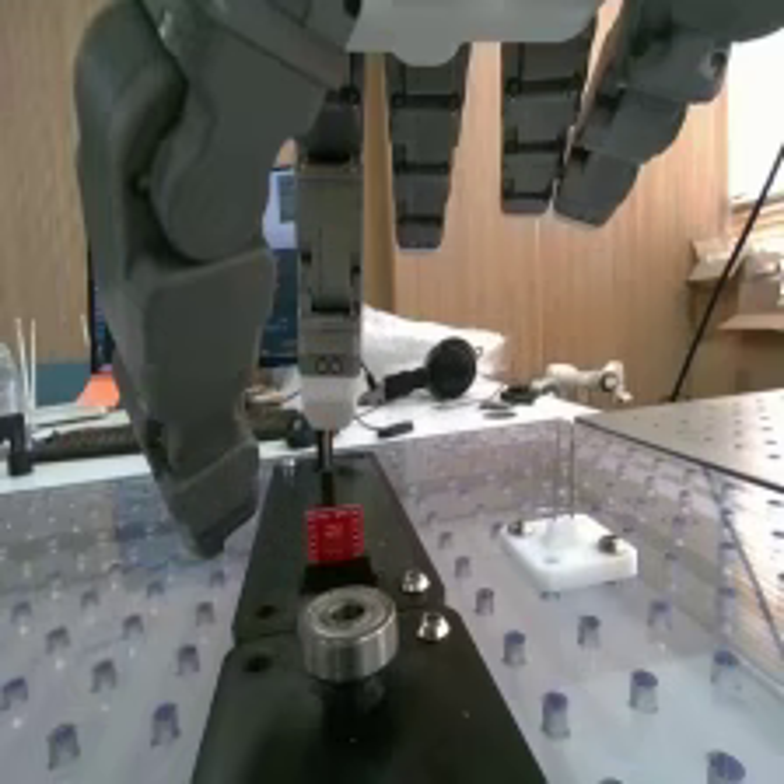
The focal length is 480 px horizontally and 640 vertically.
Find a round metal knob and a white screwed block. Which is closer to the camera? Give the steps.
Round metal knob: at (348, 631), depth ≈ 10.9 cm
White screwed block: at (568, 551), depth ≈ 17.7 cm
Depths: 10.9 < 17.7
Answer: round metal knob
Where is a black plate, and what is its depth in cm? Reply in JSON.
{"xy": [411, 673], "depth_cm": 12.1}
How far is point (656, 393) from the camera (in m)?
3.019
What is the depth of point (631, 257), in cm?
292.3
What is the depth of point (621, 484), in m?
0.258
